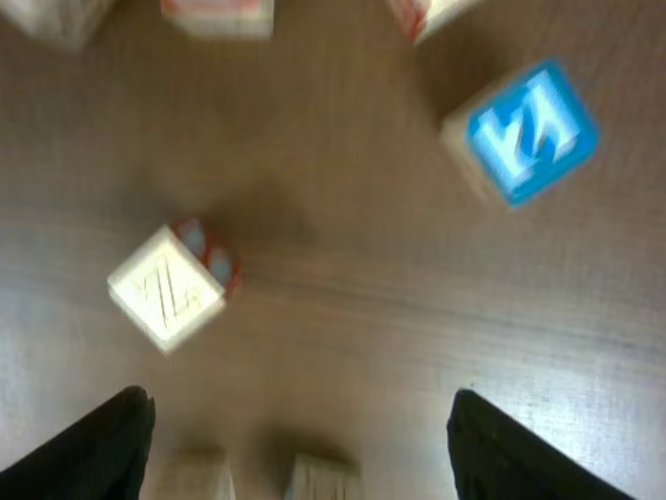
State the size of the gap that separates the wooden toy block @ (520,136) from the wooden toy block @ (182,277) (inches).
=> 3
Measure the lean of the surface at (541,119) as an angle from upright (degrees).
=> 89
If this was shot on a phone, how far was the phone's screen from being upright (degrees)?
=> 76
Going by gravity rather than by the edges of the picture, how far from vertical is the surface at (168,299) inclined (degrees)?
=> 88
